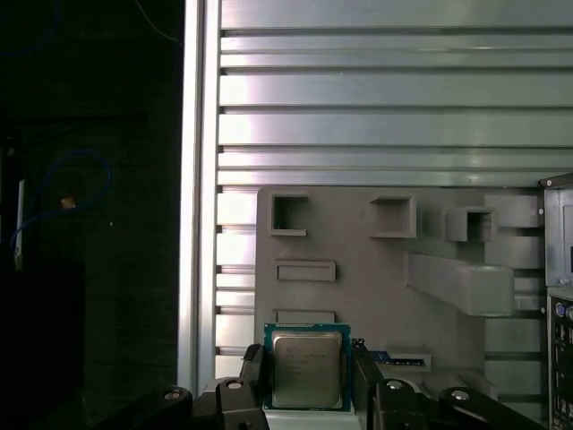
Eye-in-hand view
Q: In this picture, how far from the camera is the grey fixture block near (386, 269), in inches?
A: 13.2 inches or so.
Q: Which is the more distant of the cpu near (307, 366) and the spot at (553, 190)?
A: The spot at (553, 190), by depth.
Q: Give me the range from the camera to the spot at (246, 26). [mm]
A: The camera is 359 millimeters from the spot at (246, 26).
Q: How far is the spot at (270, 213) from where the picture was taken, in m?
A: 0.304 meters or so.
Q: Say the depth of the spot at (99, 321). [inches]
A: Depth: 47.2 inches.
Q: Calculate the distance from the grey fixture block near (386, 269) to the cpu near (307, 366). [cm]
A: Close to 21.0 centimeters.
